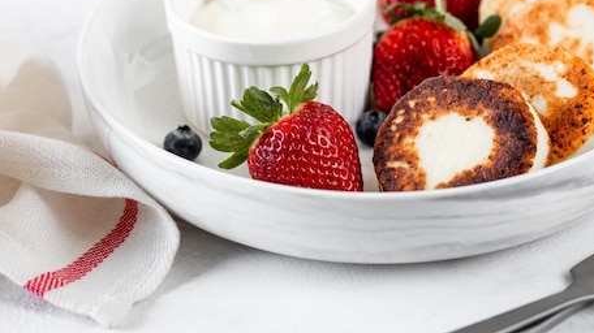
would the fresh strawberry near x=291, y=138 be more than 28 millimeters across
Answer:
yes
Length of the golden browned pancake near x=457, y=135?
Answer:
Taking its longest dimension, the golden browned pancake near x=457, y=135 measures about 57 millimeters.
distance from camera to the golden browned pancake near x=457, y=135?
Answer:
The golden browned pancake near x=457, y=135 appears at a camera distance of 679 millimeters.
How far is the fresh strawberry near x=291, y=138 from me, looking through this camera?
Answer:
In this image, the depth of the fresh strawberry near x=291, y=138 is roughly 675 millimeters.
